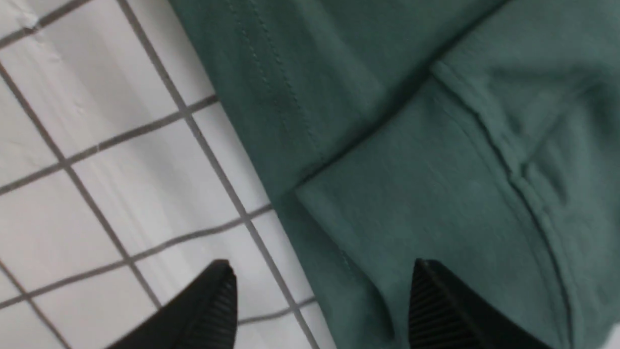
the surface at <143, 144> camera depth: 0.142 m.
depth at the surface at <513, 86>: 0.129 m.
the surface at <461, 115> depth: 0.128 m.
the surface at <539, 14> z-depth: 0.122 m.
